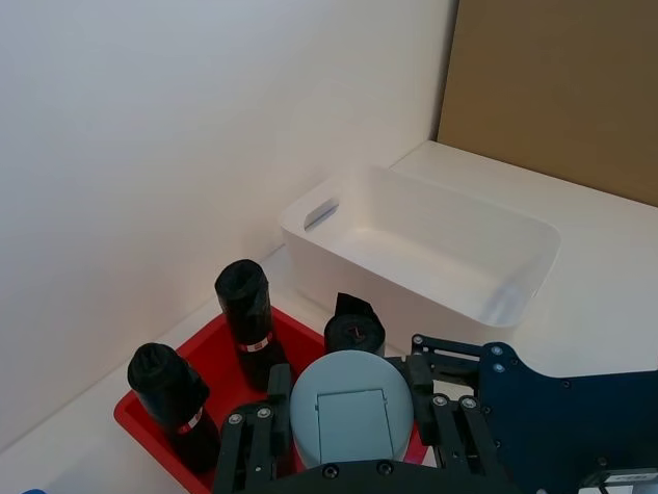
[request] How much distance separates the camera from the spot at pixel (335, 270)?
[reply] That's 18.7 inches.
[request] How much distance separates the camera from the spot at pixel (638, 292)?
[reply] That's 22.3 inches.
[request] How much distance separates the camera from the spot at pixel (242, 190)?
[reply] That's 21.0 inches.
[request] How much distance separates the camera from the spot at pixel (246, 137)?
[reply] That's 19.7 inches.
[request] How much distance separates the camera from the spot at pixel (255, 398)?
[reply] That's 17.7 inches.
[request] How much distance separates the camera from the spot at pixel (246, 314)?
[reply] That's 13.8 inches.
